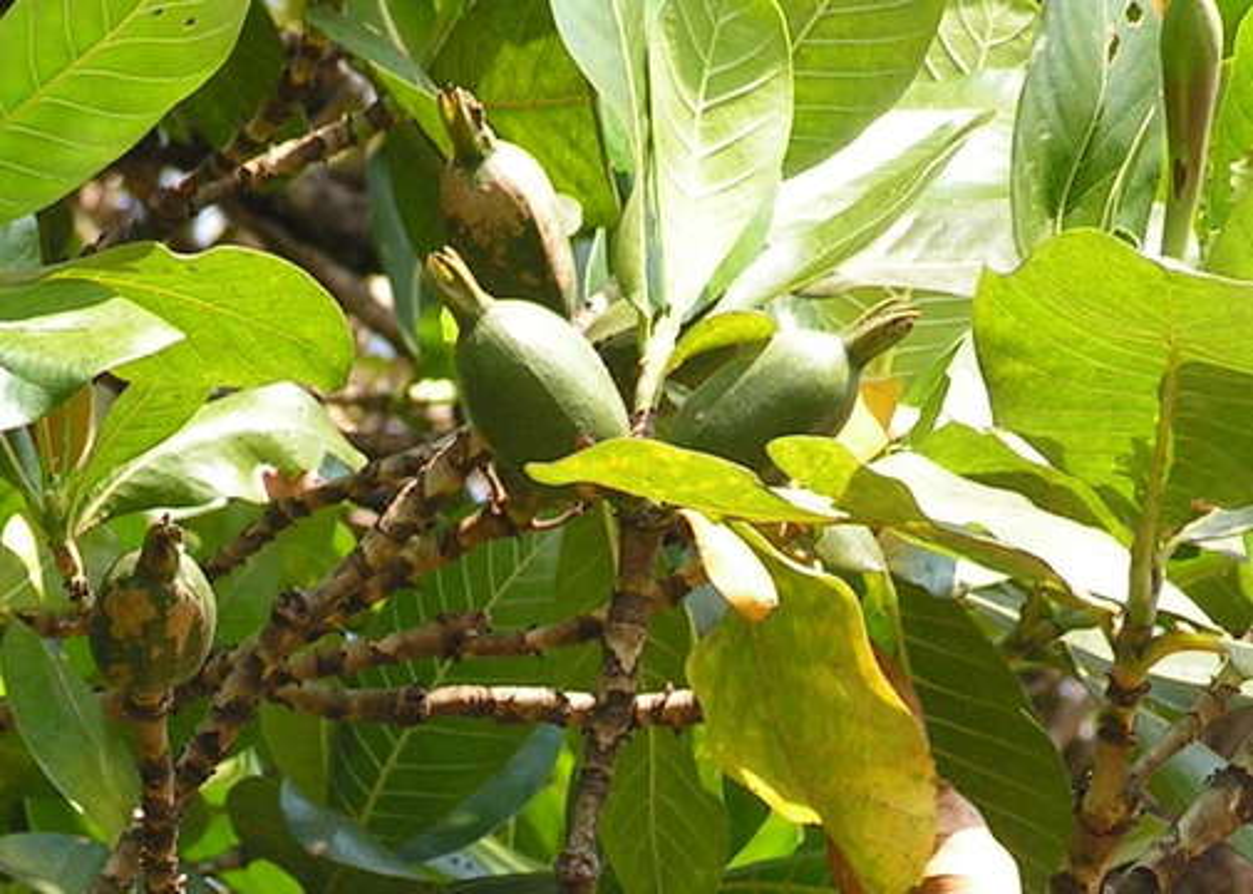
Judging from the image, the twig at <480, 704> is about 151 millimetres long.
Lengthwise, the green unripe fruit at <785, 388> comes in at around 86 millimetres.
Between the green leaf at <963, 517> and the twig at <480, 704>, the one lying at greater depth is the twig.
